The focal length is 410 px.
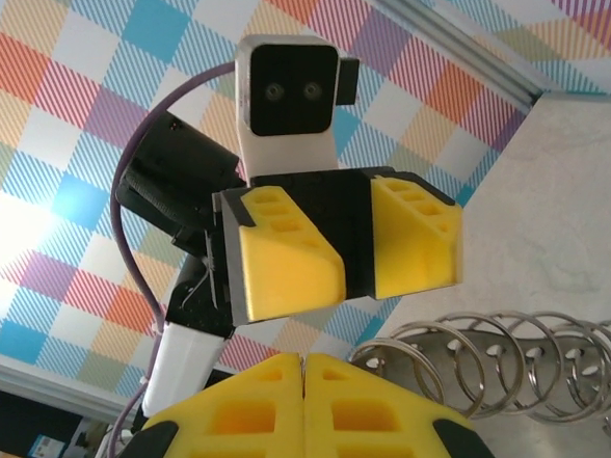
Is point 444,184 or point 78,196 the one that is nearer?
point 78,196

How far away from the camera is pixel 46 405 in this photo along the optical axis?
95.2 centimetres

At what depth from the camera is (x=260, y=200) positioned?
163 millimetres

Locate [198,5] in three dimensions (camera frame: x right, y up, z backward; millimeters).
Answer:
(-179, 375, -671)

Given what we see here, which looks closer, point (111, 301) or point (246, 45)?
point (246, 45)

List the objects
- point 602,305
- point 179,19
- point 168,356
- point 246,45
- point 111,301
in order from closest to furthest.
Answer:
1. point 246,45
2. point 168,356
3. point 602,305
4. point 179,19
5. point 111,301

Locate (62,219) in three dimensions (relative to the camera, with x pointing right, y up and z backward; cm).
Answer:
(-46.3, 1.8, -76.4)

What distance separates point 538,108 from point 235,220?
0.758 meters

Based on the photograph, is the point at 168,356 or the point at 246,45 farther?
the point at 168,356

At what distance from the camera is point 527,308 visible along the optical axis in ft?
1.853

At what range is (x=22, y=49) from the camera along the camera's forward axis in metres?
0.657

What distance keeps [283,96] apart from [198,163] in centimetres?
9.0

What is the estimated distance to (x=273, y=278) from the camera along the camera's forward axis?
0.133m

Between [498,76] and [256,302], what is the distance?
78.8 cm

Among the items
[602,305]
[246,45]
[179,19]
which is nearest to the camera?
[246,45]

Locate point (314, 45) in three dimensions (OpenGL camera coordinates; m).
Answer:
(0.004, 0.082, -0.180)

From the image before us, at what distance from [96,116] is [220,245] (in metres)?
0.649

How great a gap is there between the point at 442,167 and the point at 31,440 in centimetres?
111.0

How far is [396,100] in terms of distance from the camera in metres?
0.768

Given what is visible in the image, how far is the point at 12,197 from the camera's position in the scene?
738 mm

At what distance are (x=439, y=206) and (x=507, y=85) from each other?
2.405 ft

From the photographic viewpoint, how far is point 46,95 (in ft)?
2.250

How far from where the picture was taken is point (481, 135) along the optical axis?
0.816 metres
